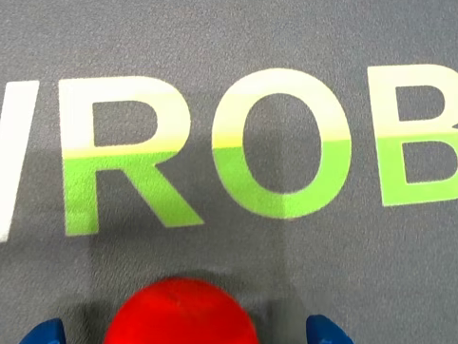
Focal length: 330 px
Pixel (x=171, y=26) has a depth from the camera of 11.3 cm.
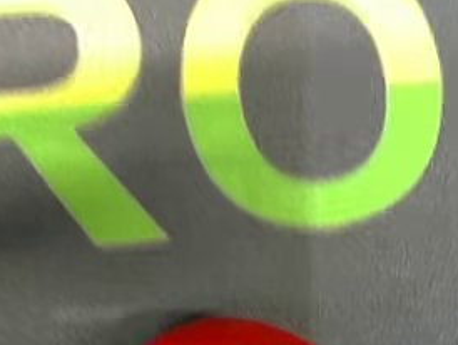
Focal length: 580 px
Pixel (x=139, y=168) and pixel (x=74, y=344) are 3.2 cm apart.
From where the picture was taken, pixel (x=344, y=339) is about 11.2 cm away.
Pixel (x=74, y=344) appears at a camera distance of 10.2 cm.
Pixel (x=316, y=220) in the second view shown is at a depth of 11.1 cm.
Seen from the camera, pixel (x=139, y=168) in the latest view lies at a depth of 10.4 cm.
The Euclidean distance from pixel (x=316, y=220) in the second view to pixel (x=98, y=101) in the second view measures 4.5 cm.
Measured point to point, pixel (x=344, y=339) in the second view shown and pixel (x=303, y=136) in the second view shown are 3.7 cm apart.
